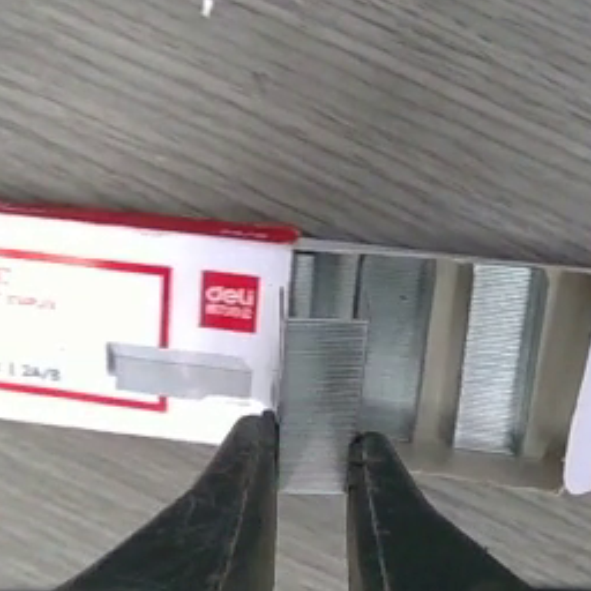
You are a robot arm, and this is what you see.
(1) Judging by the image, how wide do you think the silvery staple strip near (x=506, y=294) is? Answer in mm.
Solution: 12 mm
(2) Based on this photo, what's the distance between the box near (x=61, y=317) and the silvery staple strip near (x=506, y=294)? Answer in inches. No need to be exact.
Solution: 3 in
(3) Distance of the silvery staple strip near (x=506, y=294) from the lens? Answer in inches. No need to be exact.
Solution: 6 in
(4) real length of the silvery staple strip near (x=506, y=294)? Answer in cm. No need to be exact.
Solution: 4 cm
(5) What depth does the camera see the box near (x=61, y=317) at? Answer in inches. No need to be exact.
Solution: 6 in
